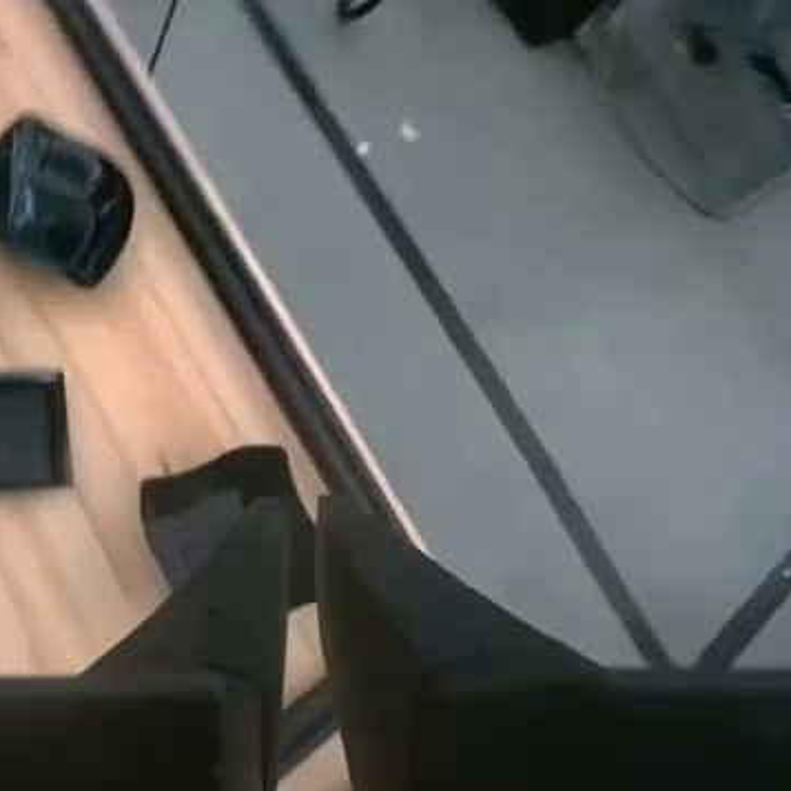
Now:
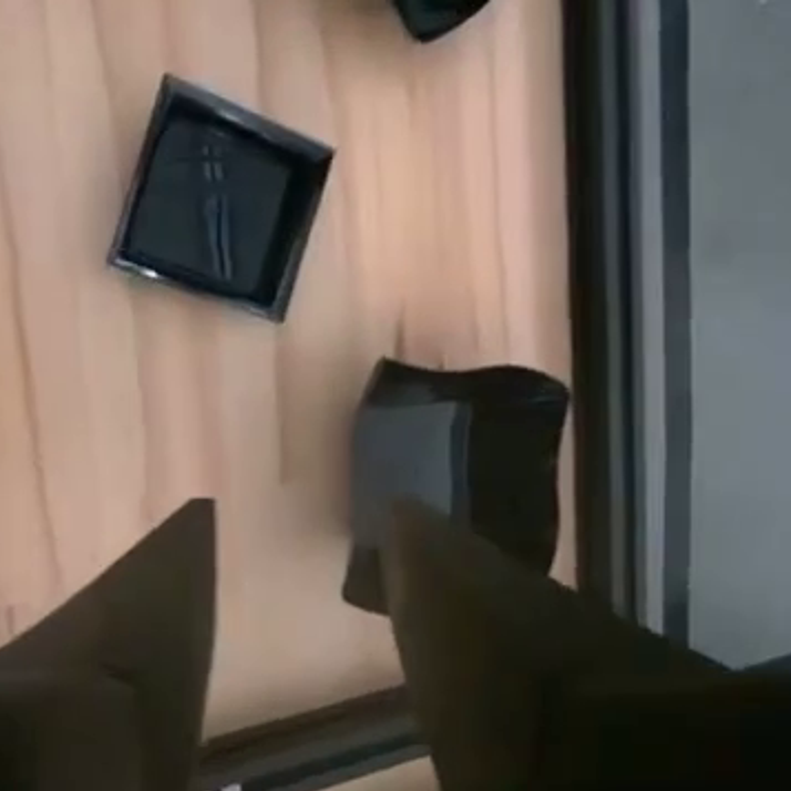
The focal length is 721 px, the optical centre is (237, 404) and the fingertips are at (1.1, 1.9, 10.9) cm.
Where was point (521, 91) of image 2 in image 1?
[178, 289]
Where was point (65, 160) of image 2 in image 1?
out of view
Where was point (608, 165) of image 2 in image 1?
[250, 309]
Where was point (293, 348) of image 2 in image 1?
[92, 503]
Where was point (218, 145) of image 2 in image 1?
out of view
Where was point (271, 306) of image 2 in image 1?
[64, 482]
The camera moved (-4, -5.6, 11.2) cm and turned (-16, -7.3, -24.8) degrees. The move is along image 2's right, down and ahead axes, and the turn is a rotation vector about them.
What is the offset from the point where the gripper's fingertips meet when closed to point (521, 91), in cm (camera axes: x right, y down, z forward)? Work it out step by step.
Match in image 1: (178, 289)
Lens distortion: small
Corrected for the turn = (178, 289) rotated by (16, 7.3, 24.8) degrees = (371, 77)
Disparity in x = 371 - 521 = -150 px
Pixels from centre = 371 - 237 = 134 px
Depth = (focal length * move right - pixels from centre * move ahead) / disparity = (721 * (-4) - 134 * 11.2) / (-150) = (-2884 - 1500.8) / (-150) = -4384.8 / (-150) = 29.2 cm
Right of the camera ≈ 11.6 cm
Down from the camera ≈ -12.8 cm
From the fingertips = (right, down, depth) - fingertips = (11.6, -12.8, 29.2) - (1.1, 1.9, 10.9) = (10.5, -14.7, 18.3) cm
Would closing now pinch that exact spot? no
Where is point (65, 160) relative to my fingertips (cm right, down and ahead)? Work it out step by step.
Match in image 1: out of view, so can't triangulate
Depth by eye ≈ 23.4 cm
Right of the camera = (x - centre x) * depth / focal length = (65 - 237) * 23.4 / 721 = -5.6 cm
Down from the camera = (y - centre y) * depth / focal length = (160 - 404) * 23.4 / 721 = -7.9 cm
From the fingertips = (right, down, depth) - fingertips = (-5.6, -7.9, 23.4) - (1.1, 1.9, 10.9) = (-6.7, -9.8, 12.5) cm
Would closing now pinch that exact spot? no
